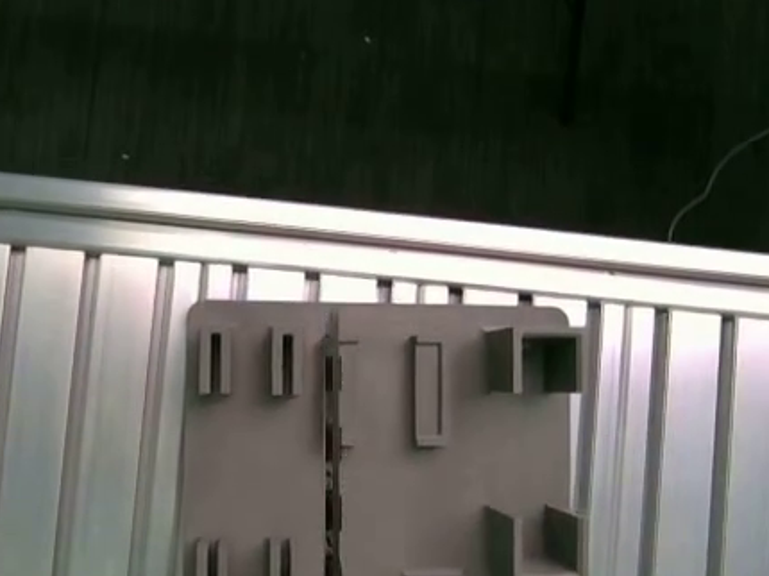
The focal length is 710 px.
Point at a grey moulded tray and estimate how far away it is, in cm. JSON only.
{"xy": [462, 537], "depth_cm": 37.6}
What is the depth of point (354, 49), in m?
1.235
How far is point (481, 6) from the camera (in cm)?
125.5
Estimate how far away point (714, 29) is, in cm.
129.8
